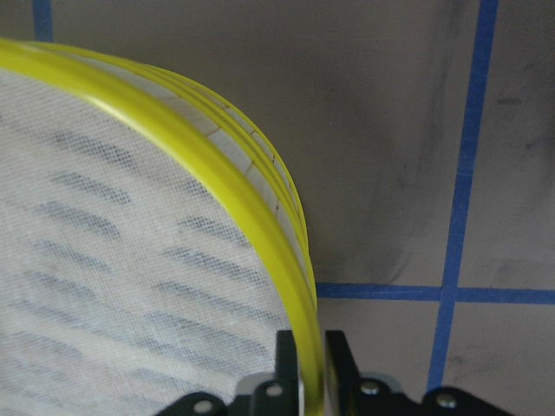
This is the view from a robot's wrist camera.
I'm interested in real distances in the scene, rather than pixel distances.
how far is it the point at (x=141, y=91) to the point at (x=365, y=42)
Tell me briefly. approx 154 mm
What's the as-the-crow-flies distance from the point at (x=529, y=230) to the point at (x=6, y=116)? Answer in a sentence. I get 270 mm.
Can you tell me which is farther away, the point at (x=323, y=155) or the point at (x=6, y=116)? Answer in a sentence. It would be the point at (x=323, y=155).
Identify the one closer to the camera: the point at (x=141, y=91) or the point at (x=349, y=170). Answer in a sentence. That would be the point at (x=141, y=91).
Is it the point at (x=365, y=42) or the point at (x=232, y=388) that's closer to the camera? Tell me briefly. Going with the point at (x=232, y=388).
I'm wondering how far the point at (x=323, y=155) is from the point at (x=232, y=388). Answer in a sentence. My estimate is 132 mm.
